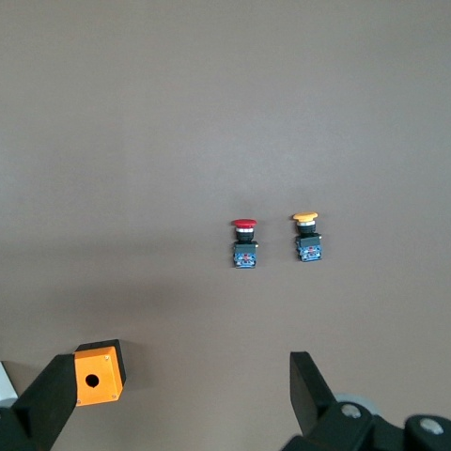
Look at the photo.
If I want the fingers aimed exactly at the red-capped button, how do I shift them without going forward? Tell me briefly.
2.7 inches to the right and 0.7 inches up to line up with the red-capped button.

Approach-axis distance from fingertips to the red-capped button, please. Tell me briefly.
Looks like 16.9 inches.

